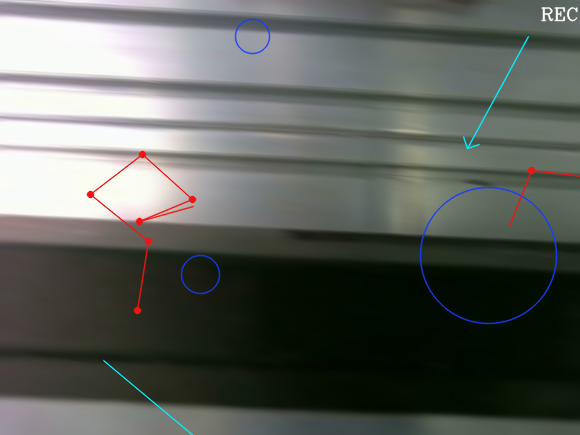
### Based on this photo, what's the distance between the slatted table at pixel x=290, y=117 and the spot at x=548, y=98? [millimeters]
151

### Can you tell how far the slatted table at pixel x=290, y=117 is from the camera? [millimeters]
208

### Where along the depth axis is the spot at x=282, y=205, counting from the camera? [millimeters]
211

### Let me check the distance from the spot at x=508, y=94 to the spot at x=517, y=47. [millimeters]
27

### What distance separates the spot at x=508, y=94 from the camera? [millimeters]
208

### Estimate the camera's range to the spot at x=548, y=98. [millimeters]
208

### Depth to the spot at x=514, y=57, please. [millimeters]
207

